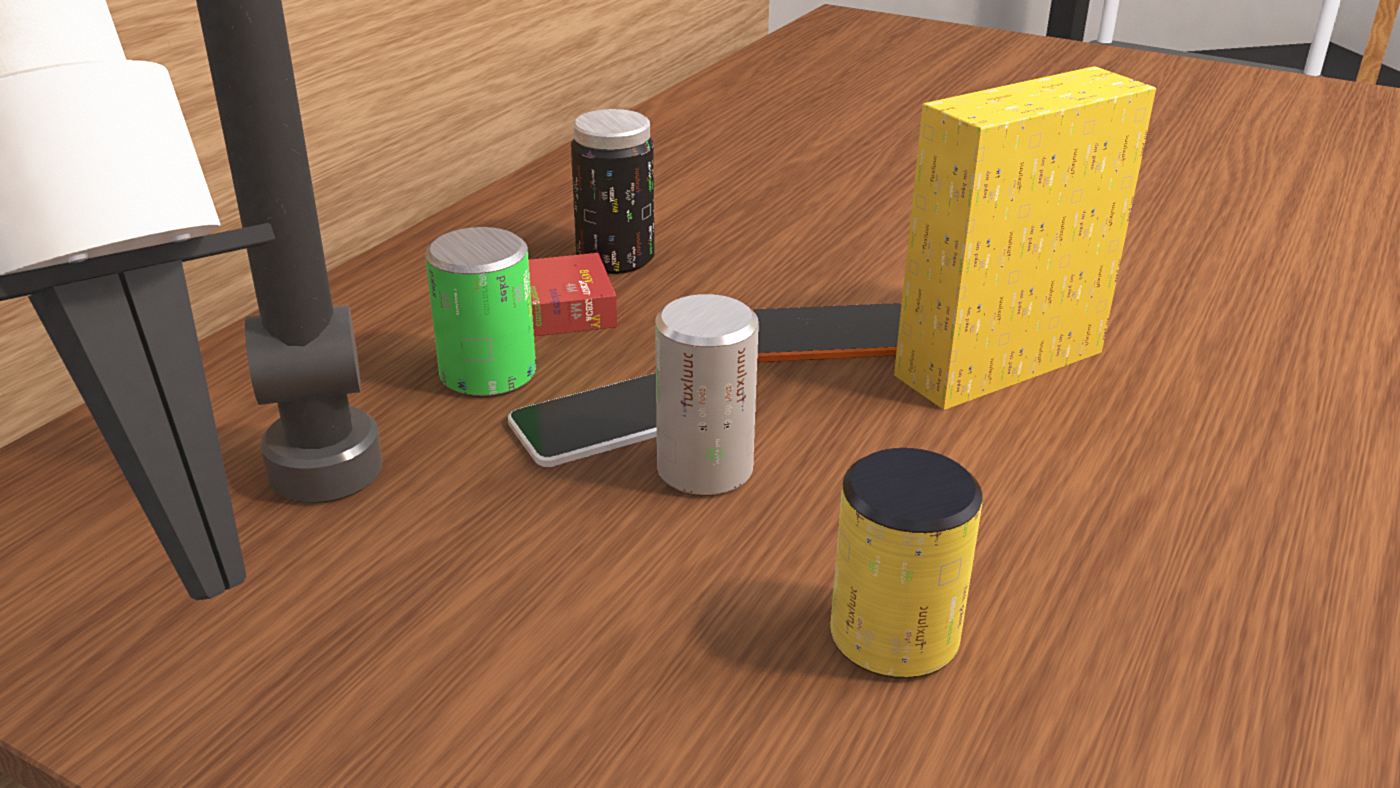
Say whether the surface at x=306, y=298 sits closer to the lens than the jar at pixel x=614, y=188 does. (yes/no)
yes
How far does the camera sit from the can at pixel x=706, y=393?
about 78.5 centimeters
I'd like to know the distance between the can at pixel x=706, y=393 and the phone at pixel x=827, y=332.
about 25.0 centimeters
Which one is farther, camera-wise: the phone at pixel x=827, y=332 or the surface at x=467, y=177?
the surface at x=467, y=177
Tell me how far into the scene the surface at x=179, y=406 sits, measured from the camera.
about 36.7 centimeters
